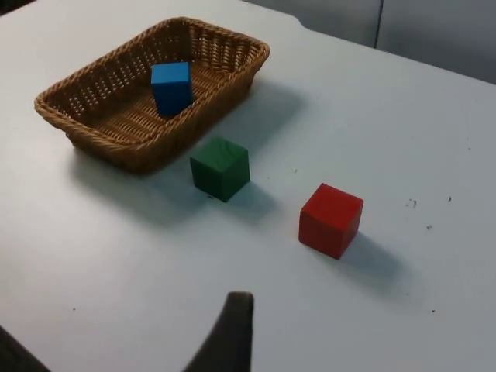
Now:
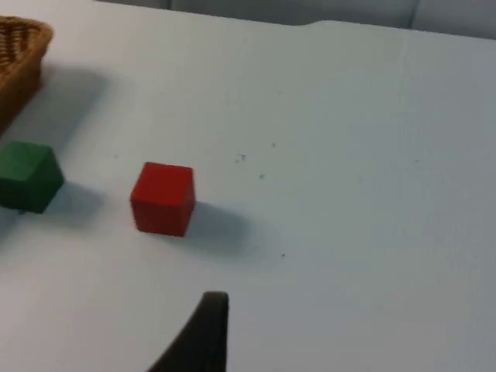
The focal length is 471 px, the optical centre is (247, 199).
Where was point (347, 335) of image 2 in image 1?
out of view
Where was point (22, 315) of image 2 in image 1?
[190, 281]
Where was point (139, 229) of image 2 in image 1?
[300, 241]
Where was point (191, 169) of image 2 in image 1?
[362, 200]
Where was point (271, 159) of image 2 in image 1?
[443, 212]
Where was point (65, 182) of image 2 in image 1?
[250, 182]
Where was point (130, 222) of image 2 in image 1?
[295, 233]
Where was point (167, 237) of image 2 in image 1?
[323, 255]
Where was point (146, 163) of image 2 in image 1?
[322, 184]
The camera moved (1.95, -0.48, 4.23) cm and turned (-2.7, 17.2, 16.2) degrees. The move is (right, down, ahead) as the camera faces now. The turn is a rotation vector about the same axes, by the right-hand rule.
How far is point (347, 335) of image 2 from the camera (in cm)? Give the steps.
In image 1: out of view, so can't triangulate
Estimated depth: about 40.7 cm
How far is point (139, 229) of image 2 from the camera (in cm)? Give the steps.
In image 1: (300, 241)
Lens distortion: small
Without the rotation = (300, 241) rotated by (2.7, -17.2, -16.2) degrees = (166, 223)
Shift in x = 166 - 139 = 27 px
Pixels from centre = 166 - 247 = -81 px
Depth = (focal length * move right - pixels from centre * move ahead) / shift = (471 * 1.95 - (-81) * 4.23) / 27 = (918.45 - (-342.63)) / 27 = 1261.08 / 27 = 46.7 cm
